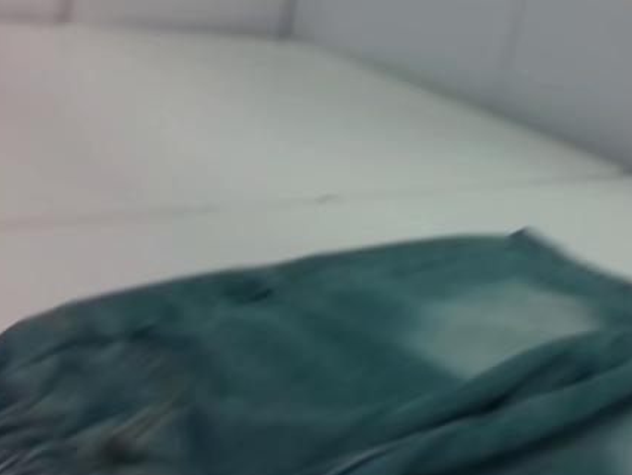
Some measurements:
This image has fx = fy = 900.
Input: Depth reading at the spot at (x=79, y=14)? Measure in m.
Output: 1.164
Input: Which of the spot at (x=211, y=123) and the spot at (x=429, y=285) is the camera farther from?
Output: spot at (x=211, y=123)
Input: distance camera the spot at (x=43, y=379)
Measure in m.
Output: 0.385
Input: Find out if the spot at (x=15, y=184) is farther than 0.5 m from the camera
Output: Yep
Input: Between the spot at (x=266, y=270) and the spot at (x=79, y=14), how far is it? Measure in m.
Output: 0.747
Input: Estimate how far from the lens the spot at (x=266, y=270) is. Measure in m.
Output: 0.537
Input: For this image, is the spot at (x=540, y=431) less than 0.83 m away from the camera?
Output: Yep
